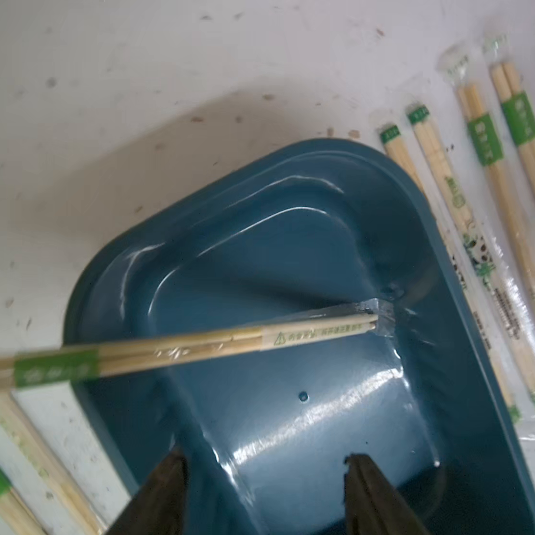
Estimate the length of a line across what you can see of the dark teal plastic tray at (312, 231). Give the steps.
True size ≈ 17.2 cm
Edges: (120, 474), (477, 335)
Size in the image = √((477 - 120)² + (474 - 335)²) = 383 px
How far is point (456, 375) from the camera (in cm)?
16.7
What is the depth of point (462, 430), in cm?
18.0
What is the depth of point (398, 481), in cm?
21.6
